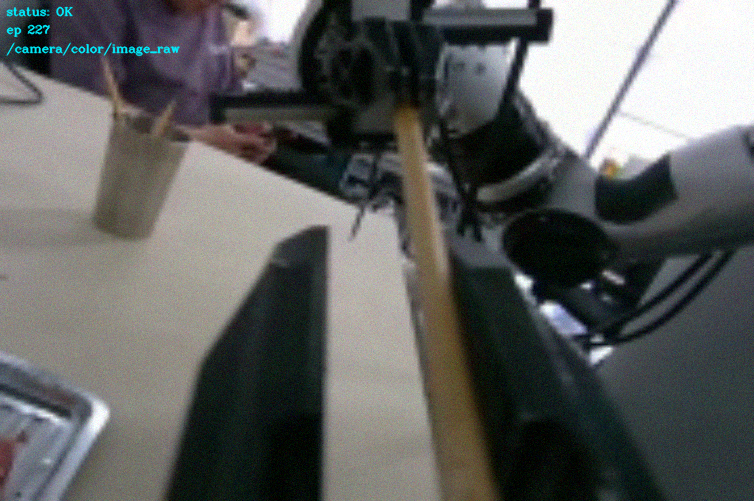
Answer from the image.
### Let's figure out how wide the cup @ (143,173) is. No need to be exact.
Something like 0.05 meters.

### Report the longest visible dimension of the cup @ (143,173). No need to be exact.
0.10 meters.

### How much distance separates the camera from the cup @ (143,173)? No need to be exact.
Depth: 0.42 meters.

